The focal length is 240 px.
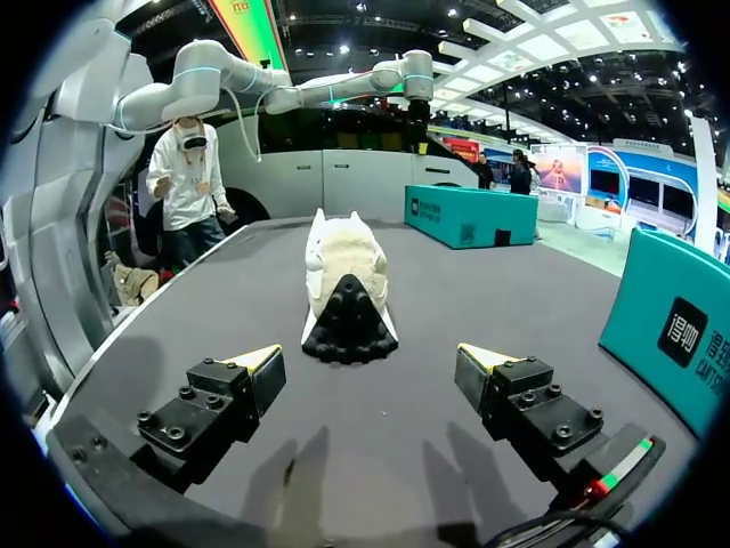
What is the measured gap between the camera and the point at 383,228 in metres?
0.79

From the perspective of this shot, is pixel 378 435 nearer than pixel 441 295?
Yes

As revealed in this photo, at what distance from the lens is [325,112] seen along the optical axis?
232.7 cm

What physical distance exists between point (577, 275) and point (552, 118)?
852.8 cm

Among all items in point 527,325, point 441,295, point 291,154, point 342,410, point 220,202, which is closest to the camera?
point 342,410

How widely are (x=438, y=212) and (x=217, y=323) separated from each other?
0.55m

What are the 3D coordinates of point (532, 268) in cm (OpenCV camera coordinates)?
(33.1, 1.3, 41.6)

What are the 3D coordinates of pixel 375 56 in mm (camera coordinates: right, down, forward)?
(157, -5691, 4888)

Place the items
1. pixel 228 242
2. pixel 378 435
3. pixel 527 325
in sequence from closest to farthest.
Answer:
pixel 378 435 < pixel 527 325 < pixel 228 242

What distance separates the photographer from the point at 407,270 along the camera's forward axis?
1.401 feet

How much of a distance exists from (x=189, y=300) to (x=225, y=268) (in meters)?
0.15

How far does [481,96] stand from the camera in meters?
5.73

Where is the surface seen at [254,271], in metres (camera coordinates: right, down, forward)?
(-0.223, 0.016, 0.432)

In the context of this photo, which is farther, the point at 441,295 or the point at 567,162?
the point at 567,162

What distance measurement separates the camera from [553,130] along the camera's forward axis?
540.5cm

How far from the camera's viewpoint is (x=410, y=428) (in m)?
0.14

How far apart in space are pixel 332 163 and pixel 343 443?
8.643 feet

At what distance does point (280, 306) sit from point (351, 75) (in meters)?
0.78

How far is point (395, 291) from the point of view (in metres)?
0.35

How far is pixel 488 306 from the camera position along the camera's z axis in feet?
0.97

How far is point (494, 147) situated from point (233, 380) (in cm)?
780.1

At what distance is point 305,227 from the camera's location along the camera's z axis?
832mm

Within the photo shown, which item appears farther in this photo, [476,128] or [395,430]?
[476,128]
